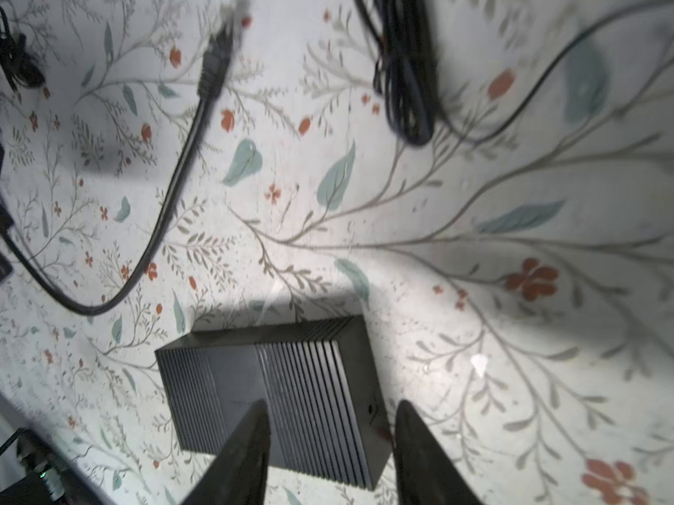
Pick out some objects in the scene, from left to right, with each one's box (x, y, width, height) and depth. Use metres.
- coiled black cable: [3, 25, 229, 291]; 0.163 m
- black ribbed metal box: [155, 316, 236, 174]; 0.134 m

